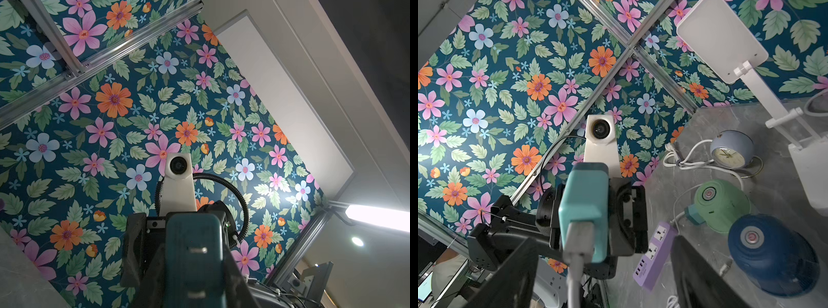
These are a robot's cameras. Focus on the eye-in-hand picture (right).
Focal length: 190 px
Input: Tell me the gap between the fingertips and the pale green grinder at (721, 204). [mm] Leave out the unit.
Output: 330
